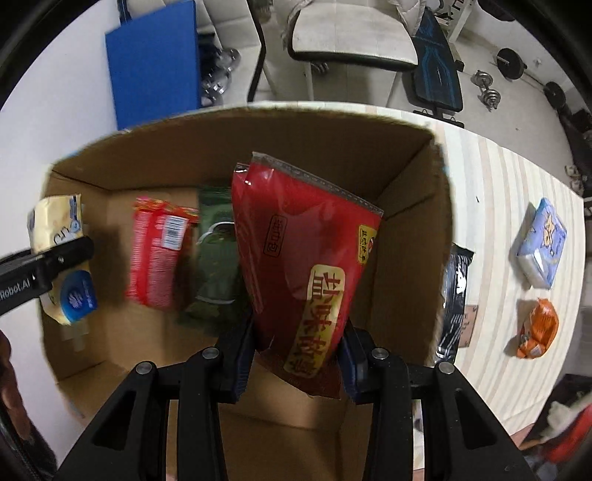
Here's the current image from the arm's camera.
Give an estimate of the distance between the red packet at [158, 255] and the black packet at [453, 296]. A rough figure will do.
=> 27 centimeters.
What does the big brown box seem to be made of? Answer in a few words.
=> Brown cardboard
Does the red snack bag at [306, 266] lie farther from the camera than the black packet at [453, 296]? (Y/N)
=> N.
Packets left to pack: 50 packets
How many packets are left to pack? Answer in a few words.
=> 50 packets
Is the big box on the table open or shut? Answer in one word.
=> Open
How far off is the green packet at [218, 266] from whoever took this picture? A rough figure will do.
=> 15 centimeters.
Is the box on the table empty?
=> No, there are packets inside the box.
